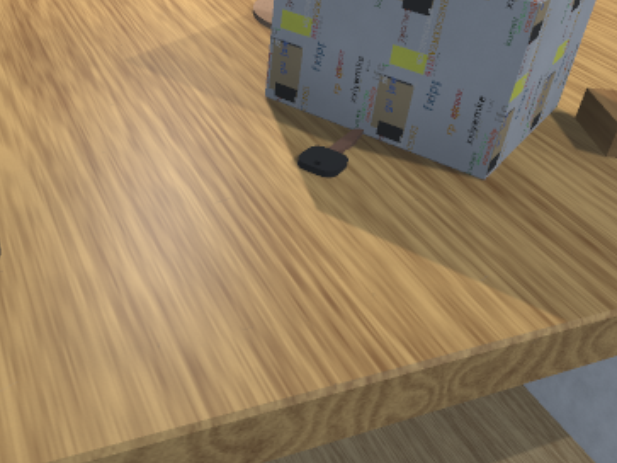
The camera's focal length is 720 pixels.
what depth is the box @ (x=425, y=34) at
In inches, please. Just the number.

13.6

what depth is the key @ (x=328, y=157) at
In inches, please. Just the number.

14.0

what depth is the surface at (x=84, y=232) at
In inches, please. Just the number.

11.2

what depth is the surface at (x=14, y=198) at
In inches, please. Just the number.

11.8

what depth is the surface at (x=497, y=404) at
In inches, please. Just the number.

60.8

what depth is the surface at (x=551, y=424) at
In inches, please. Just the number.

59.7

